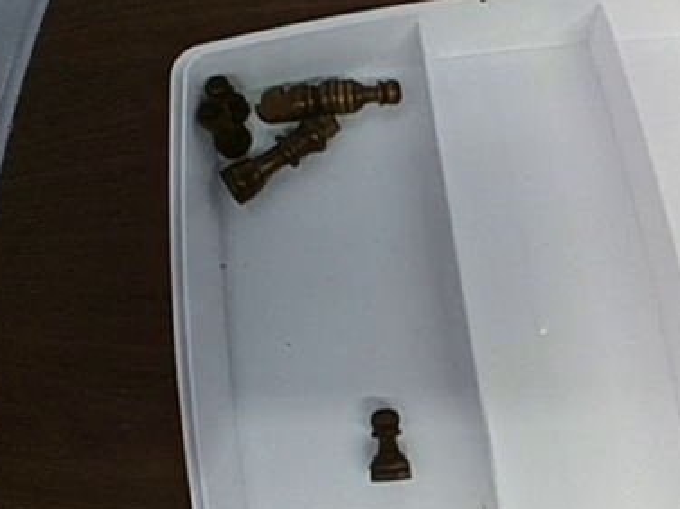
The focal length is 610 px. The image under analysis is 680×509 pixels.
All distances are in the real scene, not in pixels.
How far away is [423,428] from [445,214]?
0.088 metres

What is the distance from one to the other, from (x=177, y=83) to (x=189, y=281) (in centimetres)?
8.6

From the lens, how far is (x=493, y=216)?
244 millimetres

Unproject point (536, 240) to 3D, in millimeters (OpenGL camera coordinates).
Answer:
(80, 6, -238)

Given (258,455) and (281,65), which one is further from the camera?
(281,65)

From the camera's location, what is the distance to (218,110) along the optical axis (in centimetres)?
25.2

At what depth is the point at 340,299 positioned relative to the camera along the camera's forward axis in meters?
0.247

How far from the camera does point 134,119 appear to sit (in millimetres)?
299

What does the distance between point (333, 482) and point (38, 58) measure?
0.295 metres

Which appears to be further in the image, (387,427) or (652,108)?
(652,108)

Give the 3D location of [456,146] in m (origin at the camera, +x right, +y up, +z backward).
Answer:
(0.050, 0.047, -0.256)

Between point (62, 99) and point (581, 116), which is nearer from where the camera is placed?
point (581, 116)

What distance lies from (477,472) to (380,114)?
0.158 meters

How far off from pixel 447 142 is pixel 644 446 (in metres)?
0.152

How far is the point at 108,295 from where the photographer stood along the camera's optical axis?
273mm

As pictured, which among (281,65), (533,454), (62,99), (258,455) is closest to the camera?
(533,454)

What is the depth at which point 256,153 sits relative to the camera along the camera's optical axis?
0.273 m

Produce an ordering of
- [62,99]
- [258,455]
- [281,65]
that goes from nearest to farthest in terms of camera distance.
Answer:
[258,455] → [281,65] → [62,99]

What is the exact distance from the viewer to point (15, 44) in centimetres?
35.9

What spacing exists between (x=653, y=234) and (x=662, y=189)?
20 millimetres

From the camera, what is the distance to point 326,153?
10.51 inches

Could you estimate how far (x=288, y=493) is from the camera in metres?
0.229

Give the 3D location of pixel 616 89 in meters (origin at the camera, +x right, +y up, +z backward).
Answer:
(0.117, 0.073, -0.236)
